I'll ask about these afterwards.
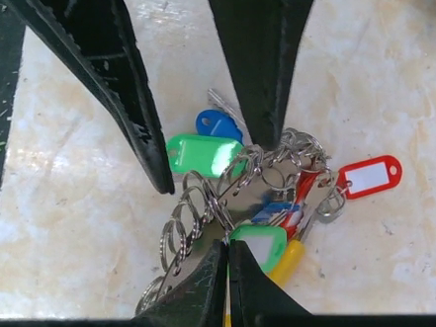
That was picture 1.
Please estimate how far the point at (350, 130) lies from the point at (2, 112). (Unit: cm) About 20.6 cm.
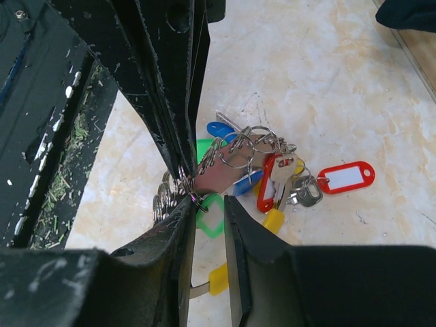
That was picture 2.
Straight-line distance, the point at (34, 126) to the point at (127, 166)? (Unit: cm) About 9.8 cm.
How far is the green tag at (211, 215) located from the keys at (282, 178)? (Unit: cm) About 6.3 cm.
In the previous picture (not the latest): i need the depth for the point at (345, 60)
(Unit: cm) About 24.8 cm.
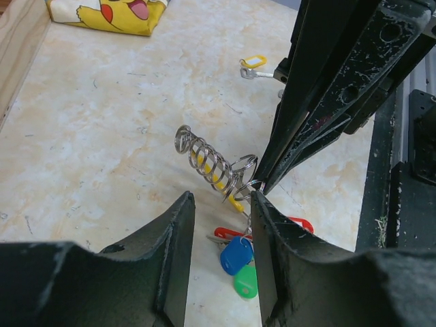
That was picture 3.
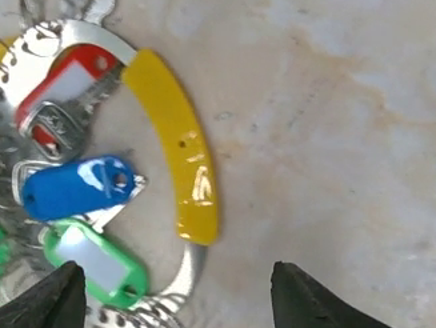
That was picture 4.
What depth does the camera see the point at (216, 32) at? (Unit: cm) About 21.0 cm.
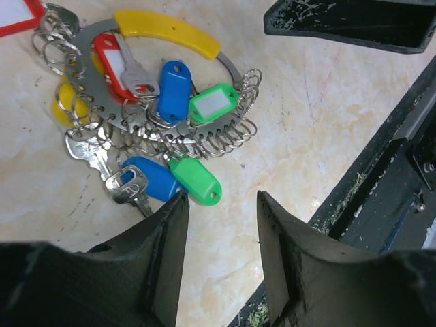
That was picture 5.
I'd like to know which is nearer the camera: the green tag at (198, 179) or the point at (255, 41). The green tag at (198, 179).
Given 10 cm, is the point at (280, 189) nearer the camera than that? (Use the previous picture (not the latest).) No.
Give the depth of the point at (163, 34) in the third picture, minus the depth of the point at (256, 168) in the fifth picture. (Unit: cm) 20.1 cm.
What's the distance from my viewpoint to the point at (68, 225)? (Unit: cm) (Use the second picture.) About 23.5 cm.
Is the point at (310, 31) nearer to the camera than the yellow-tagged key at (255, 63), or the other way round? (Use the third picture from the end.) The point at (310, 31).
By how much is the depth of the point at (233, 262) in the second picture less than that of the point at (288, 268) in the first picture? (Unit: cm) 12.1 cm.
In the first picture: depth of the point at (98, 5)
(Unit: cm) About 7.7 cm.
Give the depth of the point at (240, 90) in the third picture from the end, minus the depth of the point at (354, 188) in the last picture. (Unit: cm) 6.6 cm.
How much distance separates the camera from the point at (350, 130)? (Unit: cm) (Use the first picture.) About 24.4 cm.
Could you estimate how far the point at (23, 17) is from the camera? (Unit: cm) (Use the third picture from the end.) About 32.2 cm.
